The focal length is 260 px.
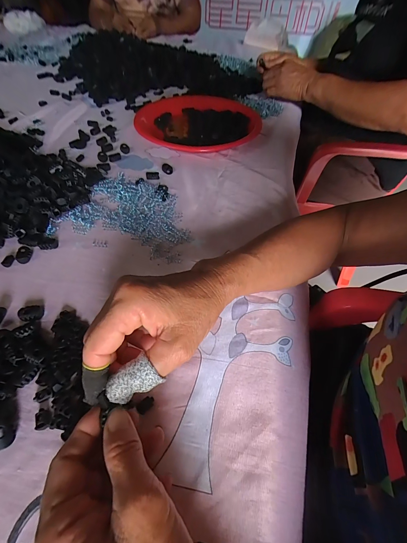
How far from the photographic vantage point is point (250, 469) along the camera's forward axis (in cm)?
20.2

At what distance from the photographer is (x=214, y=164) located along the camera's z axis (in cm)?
47.8

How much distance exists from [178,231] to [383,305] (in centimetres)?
27.2

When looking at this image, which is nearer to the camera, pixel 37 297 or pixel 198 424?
pixel 198 424

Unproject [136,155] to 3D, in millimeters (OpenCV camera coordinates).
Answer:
(-126, -218, 491)

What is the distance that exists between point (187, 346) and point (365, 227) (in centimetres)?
24.1

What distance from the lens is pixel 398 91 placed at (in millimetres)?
490

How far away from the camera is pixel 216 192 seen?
0.43 metres

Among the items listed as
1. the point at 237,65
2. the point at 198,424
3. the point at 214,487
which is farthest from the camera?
the point at 237,65

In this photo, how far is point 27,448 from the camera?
0.21 metres

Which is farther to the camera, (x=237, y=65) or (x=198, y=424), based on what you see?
(x=237, y=65)

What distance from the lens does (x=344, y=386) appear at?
0.864 feet

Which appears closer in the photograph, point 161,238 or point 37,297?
point 37,297

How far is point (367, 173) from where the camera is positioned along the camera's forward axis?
603 millimetres

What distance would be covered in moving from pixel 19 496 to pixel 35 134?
1.918ft

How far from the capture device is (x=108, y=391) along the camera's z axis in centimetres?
18.7

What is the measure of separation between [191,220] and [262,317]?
178 millimetres

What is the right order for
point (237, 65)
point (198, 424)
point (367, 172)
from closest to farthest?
point (198, 424), point (367, 172), point (237, 65)

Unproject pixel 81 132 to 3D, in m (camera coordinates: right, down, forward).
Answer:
(-0.246, -0.280, 0.527)

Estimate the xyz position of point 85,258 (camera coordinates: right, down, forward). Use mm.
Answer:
(-149, -16, 331)

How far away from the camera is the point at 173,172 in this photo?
0.45 m

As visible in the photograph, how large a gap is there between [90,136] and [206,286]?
1.575ft

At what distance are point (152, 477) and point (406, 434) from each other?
0.545 feet
